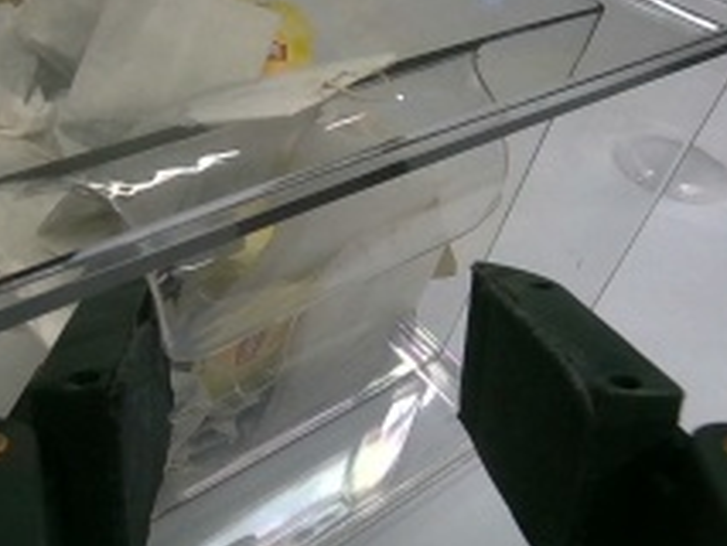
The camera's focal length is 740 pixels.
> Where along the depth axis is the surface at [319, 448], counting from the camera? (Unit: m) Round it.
0.19 m
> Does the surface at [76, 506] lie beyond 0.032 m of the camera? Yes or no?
yes
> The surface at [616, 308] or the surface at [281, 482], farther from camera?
the surface at [616, 308]
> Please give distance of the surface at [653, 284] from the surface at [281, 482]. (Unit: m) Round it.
0.15 m
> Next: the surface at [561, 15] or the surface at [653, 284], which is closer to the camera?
the surface at [561, 15]
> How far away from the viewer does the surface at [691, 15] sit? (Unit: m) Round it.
0.13 m
